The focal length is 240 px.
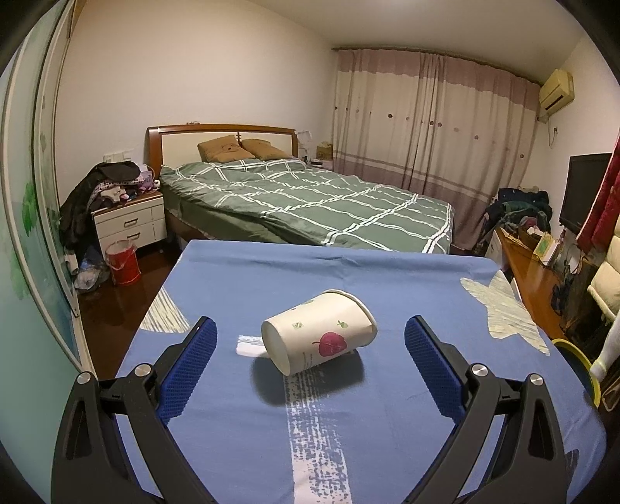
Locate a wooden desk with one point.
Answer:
(531, 272)

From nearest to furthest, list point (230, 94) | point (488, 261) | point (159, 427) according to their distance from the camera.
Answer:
point (159, 427), point (488, 261), point (230, 94)

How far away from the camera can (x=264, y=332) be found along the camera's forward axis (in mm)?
208

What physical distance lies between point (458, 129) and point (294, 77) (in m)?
2.20

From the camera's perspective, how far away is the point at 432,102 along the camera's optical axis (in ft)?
7.40

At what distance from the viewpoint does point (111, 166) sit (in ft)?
3.97

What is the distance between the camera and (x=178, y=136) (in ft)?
5.68

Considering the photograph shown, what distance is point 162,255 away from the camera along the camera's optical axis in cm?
169.9

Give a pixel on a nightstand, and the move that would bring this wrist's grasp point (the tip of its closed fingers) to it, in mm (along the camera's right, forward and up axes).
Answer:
(130, 222), offset (-1288, 1241, 274)

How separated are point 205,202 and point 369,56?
3166 millimetres

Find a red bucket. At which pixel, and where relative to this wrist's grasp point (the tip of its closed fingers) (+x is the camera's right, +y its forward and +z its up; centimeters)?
[124,262], offset (-121.2, 110.7, -0.9)

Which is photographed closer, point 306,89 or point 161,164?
point 161,164

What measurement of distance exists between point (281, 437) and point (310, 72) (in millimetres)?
3688

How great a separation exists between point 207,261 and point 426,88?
332.4 centimetres

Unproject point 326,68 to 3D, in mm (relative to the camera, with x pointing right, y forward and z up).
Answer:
(299, 2805, 2856)

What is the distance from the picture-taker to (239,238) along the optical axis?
44.47 inches

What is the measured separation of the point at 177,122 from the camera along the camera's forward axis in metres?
1.71

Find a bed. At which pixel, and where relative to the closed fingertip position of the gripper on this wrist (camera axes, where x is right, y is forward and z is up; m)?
(310, 200), offset (0.022, 1.284, 0.367)

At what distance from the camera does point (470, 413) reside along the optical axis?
4.6 centimetres

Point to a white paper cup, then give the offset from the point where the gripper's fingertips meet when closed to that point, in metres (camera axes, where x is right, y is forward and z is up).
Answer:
[319, 332], offset (0.010, 0.059, -0.028)

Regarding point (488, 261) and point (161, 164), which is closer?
point (488, 261)

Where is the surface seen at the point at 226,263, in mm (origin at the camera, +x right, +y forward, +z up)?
(-119, 336, -11)

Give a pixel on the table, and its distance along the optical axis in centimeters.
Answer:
[406,278], 37.0 centimeters
